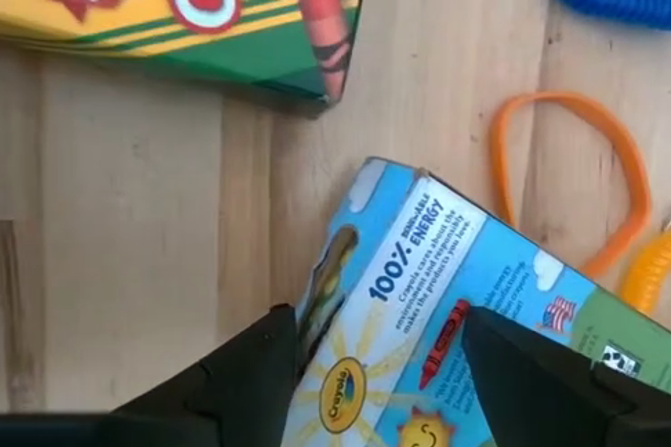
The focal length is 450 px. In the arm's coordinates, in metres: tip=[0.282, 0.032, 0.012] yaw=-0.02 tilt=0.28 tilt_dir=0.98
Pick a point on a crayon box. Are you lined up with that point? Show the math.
Crayon box: pixel (448, 312)
Where the gripper would land: (384, 330)
Offset right in the image ≈ 0.013 m
Offset up in the image ≈ 0.005 m
Image right, in the arm's axes = (cos(yaw), sin(yaw)) = (cos(-0.02), sin(-0.02)) = (1.000, -0.020)
Image up, in the arm's axes = (-sin(yaw), cos(yaw)) = (0.020, 1.000)
Move = offset right × image right + offset up × image up = 0.013 × (1.000, -0.020) + 0.005 × (0.020, 1.000) = (0.013, 0.005) m
Target = tip + move = (0.282, 0.032) + (0.013, 0.005) = (0.295, 0.037) m
Distance to move = √(0.013² + 0.005²) = 0.014 m
Lined up (within 0.02 m)? 0.014 < 0.02, so yes
